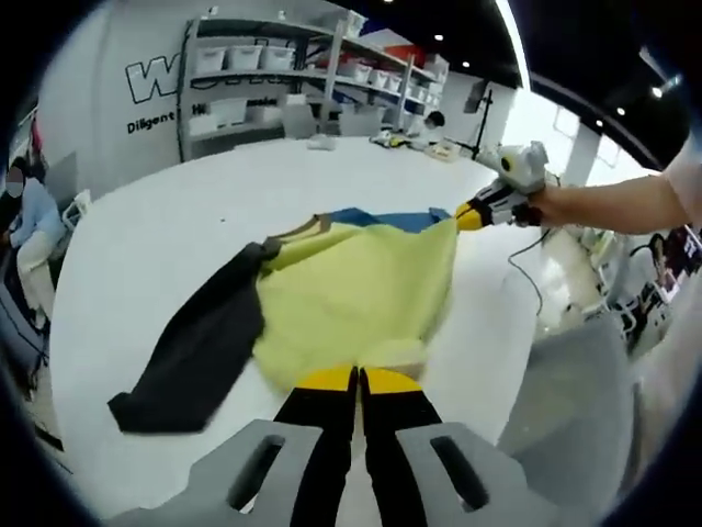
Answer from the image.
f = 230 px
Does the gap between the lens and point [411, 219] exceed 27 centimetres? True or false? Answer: True
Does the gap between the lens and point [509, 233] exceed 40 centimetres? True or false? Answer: True
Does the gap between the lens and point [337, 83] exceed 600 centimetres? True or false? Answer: False
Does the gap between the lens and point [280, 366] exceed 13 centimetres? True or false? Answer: True
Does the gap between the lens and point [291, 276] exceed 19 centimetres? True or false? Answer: True
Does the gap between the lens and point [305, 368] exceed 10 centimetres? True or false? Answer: True
